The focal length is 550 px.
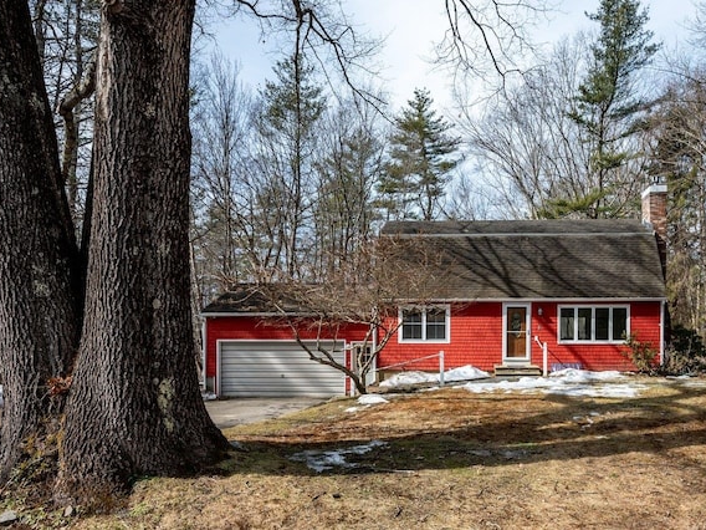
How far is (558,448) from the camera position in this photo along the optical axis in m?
5.54

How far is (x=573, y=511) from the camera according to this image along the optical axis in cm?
371

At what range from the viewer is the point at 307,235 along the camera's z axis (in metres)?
26.9

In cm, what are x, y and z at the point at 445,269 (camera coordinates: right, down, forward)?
(292, 14, 1722)

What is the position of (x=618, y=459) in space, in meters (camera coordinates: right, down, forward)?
(2.45, 1.80, 5.03)

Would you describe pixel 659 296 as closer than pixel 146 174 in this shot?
No

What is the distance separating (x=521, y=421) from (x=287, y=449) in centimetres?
352

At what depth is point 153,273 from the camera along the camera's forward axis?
403 centimetres

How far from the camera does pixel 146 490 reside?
374 centimetres

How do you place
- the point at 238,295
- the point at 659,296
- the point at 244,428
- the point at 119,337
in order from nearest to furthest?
the point at 119,337
the point at 244,428
the point at 659,296
the point at 238,295

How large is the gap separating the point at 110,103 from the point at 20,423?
242cm

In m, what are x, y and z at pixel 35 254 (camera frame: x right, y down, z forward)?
(-2.35, -0.08, 4.07)

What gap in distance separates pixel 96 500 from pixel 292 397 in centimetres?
1378

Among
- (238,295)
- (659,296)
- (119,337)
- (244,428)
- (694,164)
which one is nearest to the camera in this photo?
(119,337)

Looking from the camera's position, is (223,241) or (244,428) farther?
(223,241)

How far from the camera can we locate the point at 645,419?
7.11 m

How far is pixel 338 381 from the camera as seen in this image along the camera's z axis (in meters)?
17.6

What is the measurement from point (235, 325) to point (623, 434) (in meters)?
13.6

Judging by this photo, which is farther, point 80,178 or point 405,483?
point 80,178

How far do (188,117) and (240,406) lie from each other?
11834 mm

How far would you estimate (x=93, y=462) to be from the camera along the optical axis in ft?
12.5

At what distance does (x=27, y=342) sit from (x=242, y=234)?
22.5 metres

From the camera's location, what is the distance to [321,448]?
5.53 m
